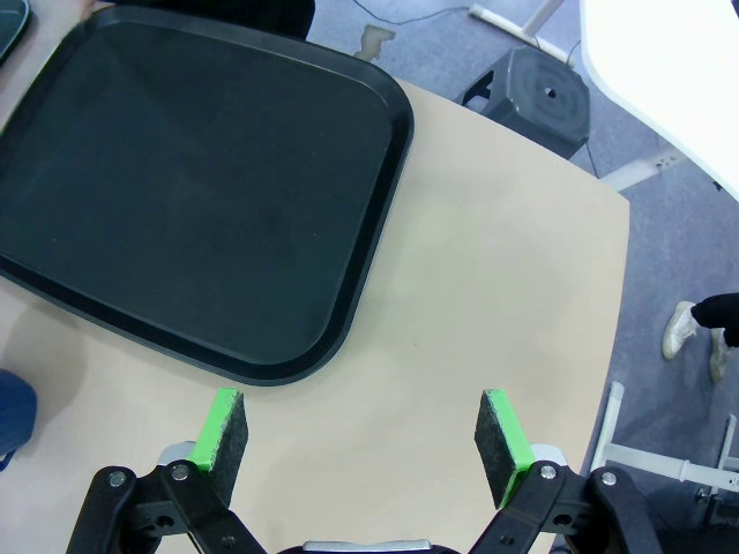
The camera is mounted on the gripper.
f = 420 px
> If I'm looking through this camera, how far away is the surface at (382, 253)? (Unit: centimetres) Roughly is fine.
31 centimetres
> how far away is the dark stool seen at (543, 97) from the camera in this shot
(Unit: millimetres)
920 millimetres
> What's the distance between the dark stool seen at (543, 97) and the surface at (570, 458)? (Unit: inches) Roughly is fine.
36 inches
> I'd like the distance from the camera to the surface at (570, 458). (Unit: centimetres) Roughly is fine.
33 centimetres
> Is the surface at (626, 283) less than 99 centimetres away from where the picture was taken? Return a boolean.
false
